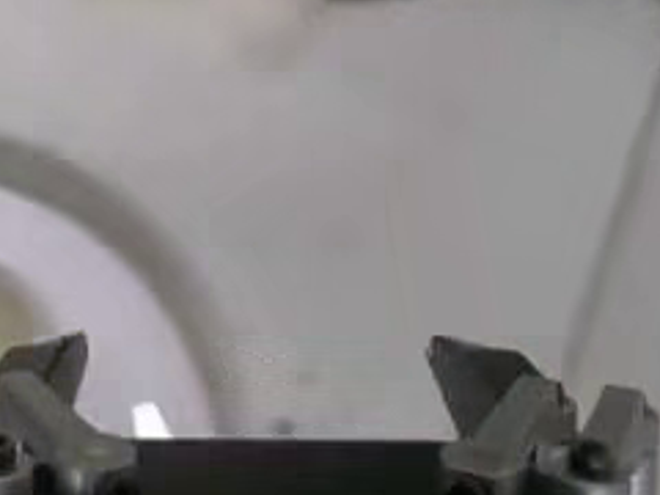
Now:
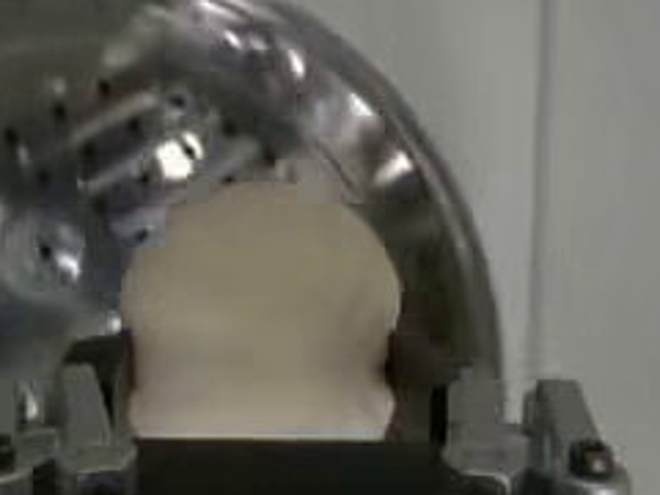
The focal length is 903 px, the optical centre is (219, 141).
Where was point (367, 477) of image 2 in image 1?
on the gripper
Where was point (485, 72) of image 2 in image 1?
out of view
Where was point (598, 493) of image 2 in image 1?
on the gripper
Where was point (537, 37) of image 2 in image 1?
out of view
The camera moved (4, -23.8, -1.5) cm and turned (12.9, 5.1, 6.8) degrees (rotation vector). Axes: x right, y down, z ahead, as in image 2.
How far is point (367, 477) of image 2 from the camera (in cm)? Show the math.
In image 1: it moves with the camera, so can't triangulate
Depth ≈ 15.2 cm
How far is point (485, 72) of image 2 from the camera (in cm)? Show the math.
In image 1: out of view, so can't triangulate
Depth ≈ 65.4 cm
